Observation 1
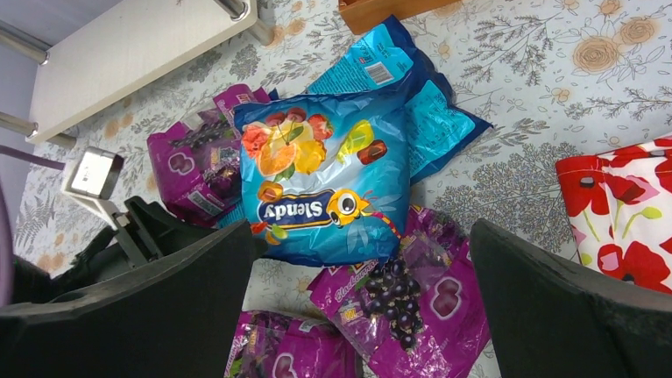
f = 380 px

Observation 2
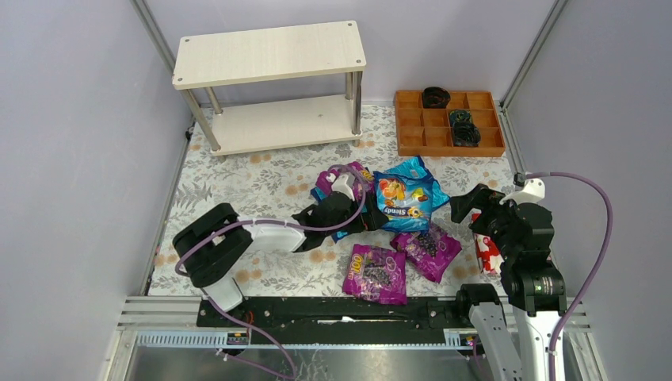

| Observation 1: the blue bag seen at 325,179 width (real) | 16.2 centimeters. |
